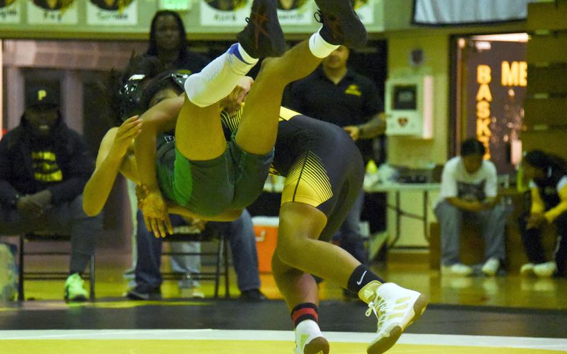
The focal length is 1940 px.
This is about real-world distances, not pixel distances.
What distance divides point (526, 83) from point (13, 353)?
10.4 meters

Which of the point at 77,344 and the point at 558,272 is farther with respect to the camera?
the point at 558,272

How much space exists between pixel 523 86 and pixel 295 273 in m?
13.4

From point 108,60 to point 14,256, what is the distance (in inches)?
344

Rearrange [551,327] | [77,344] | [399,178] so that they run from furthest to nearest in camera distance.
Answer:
[399,178], [551,327], [77,344]

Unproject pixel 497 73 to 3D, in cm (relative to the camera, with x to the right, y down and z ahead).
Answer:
(206, -100, 1865)

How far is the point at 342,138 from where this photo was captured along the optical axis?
5452 millimetres

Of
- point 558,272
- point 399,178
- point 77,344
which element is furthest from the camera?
point 399,178

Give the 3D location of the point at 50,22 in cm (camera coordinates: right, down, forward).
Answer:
(-203, -135, 1690)

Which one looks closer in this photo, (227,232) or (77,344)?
(77,344)

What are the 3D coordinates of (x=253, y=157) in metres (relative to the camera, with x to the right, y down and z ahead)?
(-0.08, -0.05, 5.20)

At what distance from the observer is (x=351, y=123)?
34.8ft

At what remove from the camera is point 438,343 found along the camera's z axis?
22.1 ft

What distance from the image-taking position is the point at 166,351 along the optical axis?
20.2 ft

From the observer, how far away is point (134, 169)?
5.91 metres

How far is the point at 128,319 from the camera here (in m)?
8.39

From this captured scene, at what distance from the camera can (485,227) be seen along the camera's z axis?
15096mm

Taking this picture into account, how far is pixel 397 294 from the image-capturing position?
15.9ft

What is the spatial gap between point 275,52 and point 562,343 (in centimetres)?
231

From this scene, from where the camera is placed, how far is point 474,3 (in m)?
16.5

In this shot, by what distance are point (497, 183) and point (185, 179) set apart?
10458 mm

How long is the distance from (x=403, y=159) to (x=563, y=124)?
280cm

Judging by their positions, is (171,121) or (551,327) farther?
(551,327)
